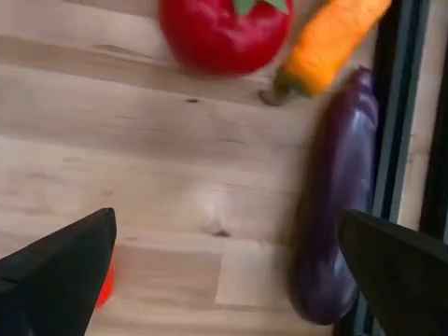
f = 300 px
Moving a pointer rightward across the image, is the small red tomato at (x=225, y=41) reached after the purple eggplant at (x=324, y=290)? No.
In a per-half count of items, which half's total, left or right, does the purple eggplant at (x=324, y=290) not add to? Left.
